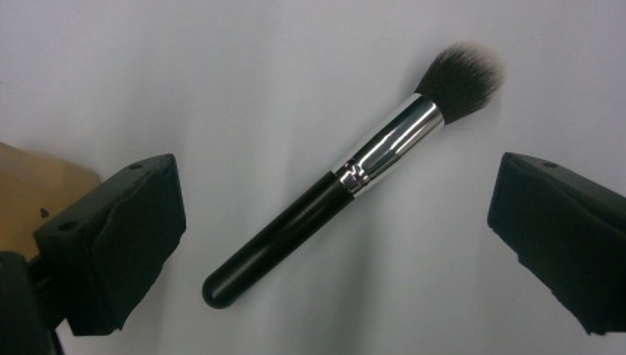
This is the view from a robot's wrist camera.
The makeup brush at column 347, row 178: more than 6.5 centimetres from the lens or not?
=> Yes
